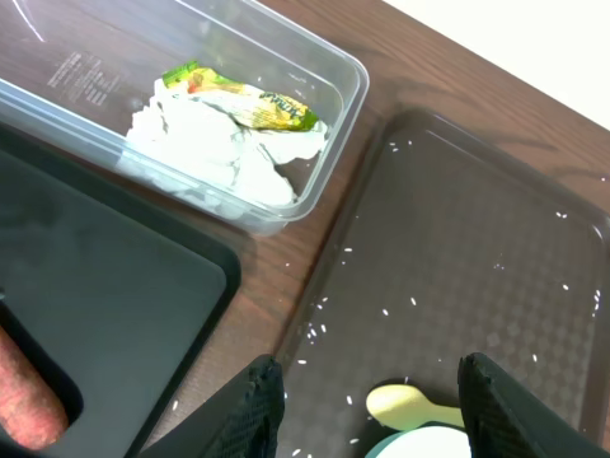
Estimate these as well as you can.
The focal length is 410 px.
[request] To put the carrot located at (x=27, y=406) where the black tray located at (x=461, y=271) is, should it go right or left in the photo?
[reply] right
[request] right or left: where does the yellow spoon located at (x=399, y=406) have to go to get to the carrot located at (x=27, y=406)?
[reply] left
[request] Considering only vertical motion in the image, which direction moves the gripper away from the carrot located at (x=27, y=406)?
[reply] up
[request] Depth from the camera, the black tray located at (x=461, y=271) as reference: is the carrot located at (x=27, y=406) farther or closer?
[reply] closer
